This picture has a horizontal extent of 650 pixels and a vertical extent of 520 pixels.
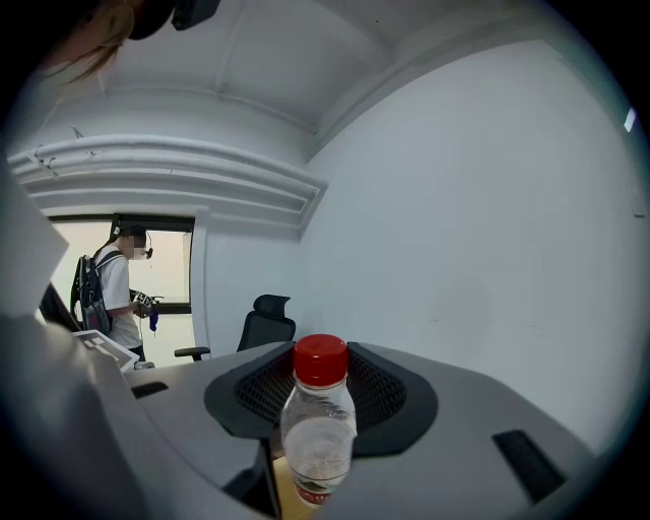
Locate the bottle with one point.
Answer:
(320, 427)

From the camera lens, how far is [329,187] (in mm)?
1219

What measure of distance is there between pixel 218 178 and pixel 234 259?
720 millimetres

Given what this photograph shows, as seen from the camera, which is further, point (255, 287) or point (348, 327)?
point (255, 287)

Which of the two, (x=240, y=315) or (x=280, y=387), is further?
(x=240, y=315)

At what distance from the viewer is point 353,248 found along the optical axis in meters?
1.007

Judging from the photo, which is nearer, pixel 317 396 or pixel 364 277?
pixel 317 396

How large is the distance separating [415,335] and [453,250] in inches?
17.35

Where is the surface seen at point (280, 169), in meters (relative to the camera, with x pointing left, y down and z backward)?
(0.316, -0.723, -1.009)

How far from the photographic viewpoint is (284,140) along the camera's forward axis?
144.0cm

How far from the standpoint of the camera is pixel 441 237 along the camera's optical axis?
1.918 ft

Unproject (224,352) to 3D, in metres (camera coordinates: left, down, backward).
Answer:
(0.885, 0.776, -1.140)

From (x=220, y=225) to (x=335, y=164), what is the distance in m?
1.119

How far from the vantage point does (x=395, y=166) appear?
0.742 meters

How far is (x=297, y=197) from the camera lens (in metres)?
1.469

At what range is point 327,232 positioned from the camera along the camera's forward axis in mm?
1230

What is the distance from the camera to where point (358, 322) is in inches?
38.10

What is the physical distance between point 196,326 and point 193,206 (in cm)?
101.0
